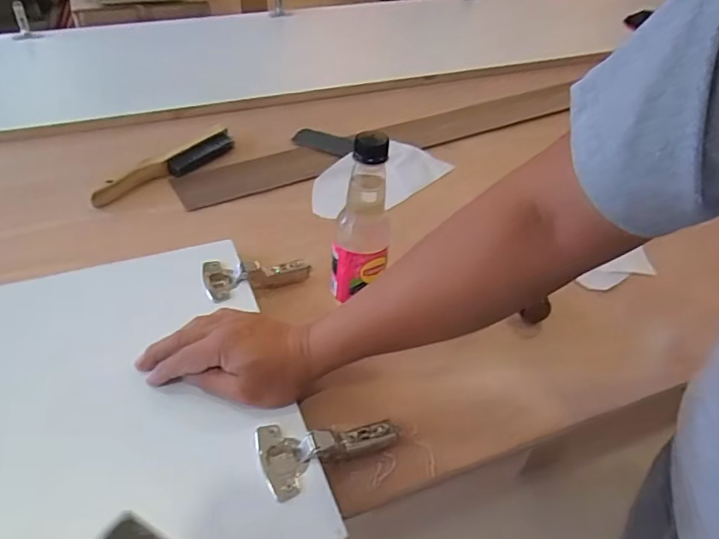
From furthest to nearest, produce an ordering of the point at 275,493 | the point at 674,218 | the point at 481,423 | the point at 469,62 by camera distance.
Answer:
the point at 469,62 > the point at 481,423 > the point at 275,493 > the point at 674,218

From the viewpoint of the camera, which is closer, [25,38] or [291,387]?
[291,387]

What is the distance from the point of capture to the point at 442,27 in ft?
4.867

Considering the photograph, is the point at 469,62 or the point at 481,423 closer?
the point at 481,423

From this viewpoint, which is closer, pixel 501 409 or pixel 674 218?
pixel 674 218

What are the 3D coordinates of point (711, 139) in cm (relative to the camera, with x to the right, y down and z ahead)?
(17.3, -6.4, 27.6)

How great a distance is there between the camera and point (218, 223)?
2.198 feet

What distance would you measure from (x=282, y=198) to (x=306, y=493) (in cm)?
43.0

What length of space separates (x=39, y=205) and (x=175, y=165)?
187 mm

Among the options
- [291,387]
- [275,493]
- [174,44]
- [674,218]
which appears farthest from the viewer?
[174,44]

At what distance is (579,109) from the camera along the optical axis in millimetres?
341

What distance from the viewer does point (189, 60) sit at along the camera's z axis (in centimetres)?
134.2

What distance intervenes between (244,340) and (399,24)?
123.0 centimetres

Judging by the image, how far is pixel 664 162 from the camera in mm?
292

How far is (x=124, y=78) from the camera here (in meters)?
1.330

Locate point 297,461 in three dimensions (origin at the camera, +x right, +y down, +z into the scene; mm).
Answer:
(-50, 153, 418)

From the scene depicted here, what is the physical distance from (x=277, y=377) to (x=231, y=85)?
1.256 m

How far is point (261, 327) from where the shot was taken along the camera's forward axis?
1.486 feet

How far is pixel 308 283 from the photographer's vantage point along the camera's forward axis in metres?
0.595

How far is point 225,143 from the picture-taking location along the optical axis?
0.783 meters

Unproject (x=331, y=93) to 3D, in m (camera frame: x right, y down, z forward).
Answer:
(-0.053, -0.321, 0.957)

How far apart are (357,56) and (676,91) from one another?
130.9 centimetres

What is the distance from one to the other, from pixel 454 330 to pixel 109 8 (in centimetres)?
192.5
